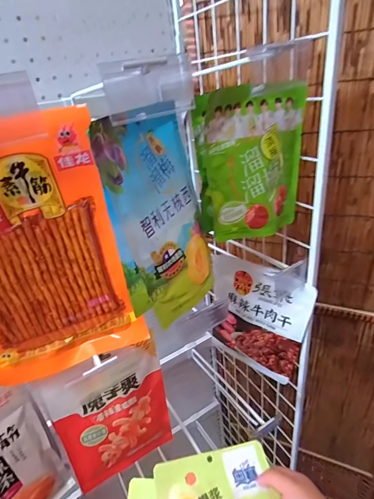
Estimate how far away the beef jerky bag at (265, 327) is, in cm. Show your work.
Endpoints: (286, 268), (286, 384)
Real span: about 21.4 cm
Span in the image = 384 - 268 = 116 px
Focal length: about 300 px
Depth = focal length * real span / span in the image = 300 * 21.4 / 116 = 55.3 cm
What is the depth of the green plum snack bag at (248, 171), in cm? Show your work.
Endpoints: (246, 83), (246, 238)
Real span: about 19.5 cm
Span in the image = 238 - 83 = 155 px
Depth = focal length * real span / span in the image = 300 * 19.5 / 155 = 37.7 cm
